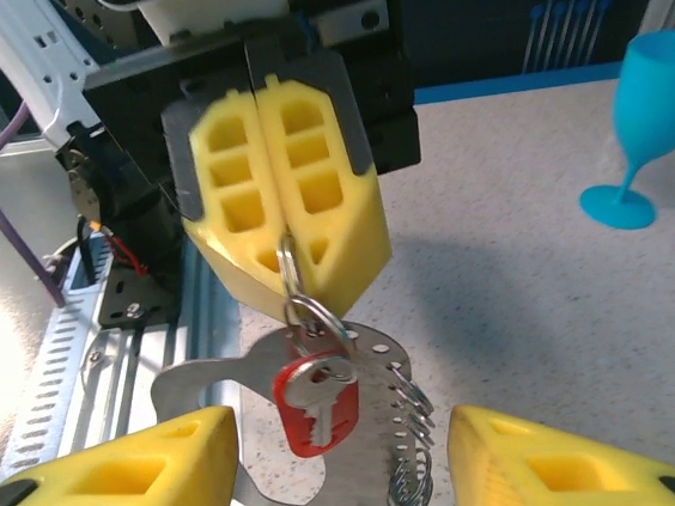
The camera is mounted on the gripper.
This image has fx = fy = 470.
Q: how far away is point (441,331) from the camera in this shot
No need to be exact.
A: 40 cm
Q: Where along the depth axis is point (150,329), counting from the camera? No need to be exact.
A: 41 cm
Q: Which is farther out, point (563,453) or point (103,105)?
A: point (103,105)
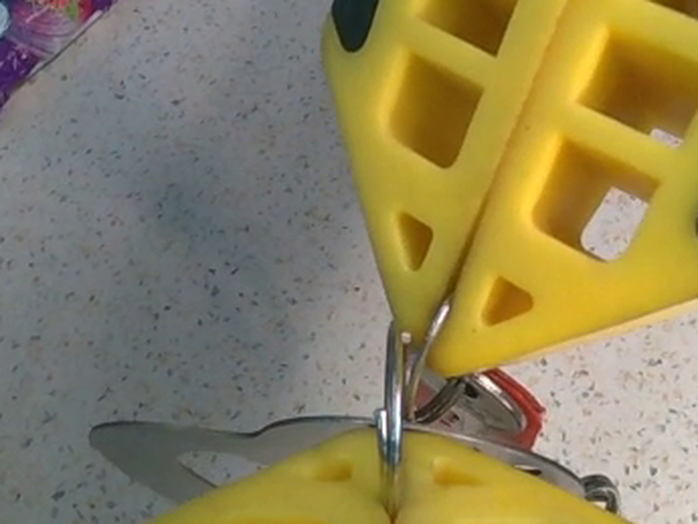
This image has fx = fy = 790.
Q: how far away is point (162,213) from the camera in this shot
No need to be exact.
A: 36 cm
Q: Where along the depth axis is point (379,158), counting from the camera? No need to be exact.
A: 8 cm
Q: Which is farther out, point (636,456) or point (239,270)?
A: point (239,270)
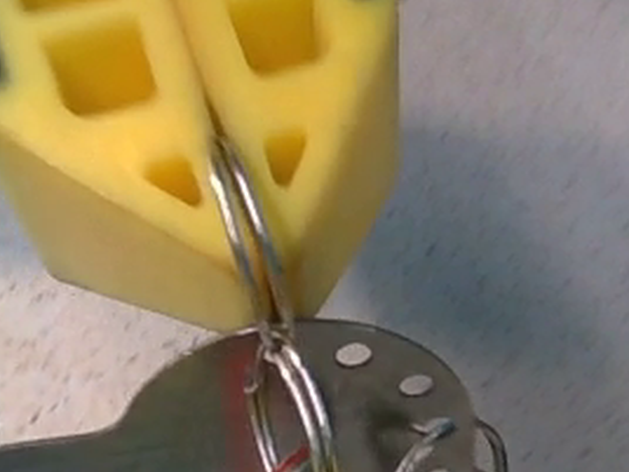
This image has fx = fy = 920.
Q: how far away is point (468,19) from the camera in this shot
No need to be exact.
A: 54 cm
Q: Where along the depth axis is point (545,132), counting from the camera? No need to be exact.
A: 48 cm
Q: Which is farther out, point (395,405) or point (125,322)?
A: point (125,322)
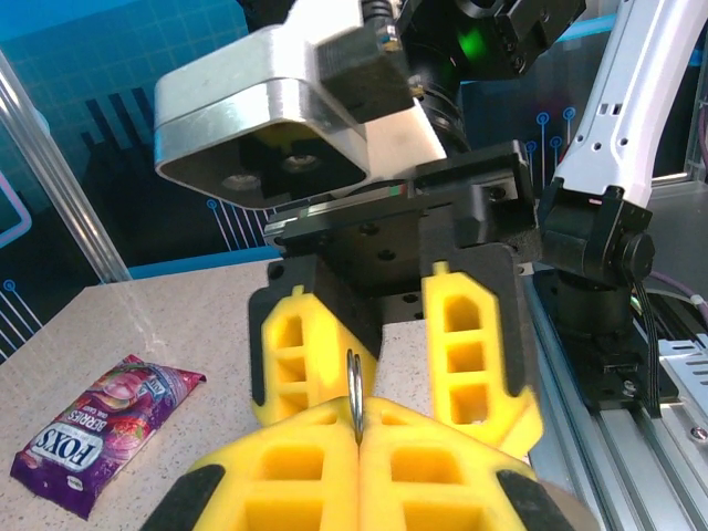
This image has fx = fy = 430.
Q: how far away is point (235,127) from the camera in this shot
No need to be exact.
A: 9 cm
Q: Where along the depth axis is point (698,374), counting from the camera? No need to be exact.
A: 36 cm
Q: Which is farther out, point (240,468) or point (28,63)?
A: point (28,63)
